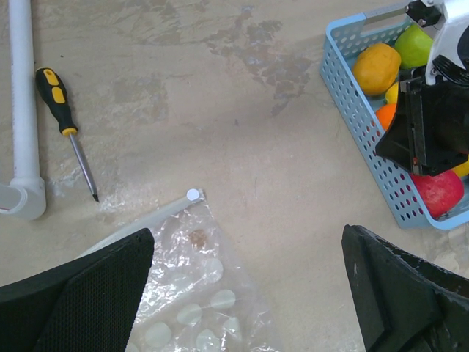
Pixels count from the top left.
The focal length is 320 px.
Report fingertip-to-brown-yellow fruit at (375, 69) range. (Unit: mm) 373
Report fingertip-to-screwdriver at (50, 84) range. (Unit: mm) 410
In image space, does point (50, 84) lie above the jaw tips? yes
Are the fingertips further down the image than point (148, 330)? no
